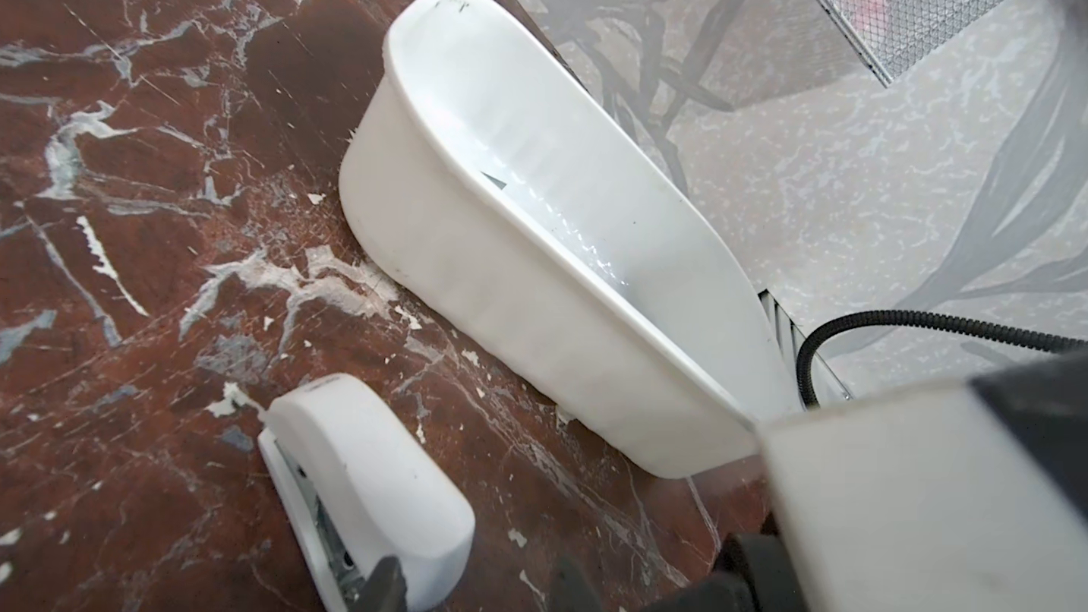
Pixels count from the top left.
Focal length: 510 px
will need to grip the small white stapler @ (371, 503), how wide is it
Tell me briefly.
The small white stapler @ (371, 503) is approximately 4.1 centimetres in width.

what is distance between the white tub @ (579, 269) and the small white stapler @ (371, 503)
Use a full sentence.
From the white tub @ (579, 269) to the small white stapler @ (371, 503) it is 9.3 centimetres.

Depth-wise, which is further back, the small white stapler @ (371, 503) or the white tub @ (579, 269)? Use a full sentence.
From the camera's viewpoint, the farther of the small white stapler @ (371, 503) and the white tub @ (579, 269) is the white tub.

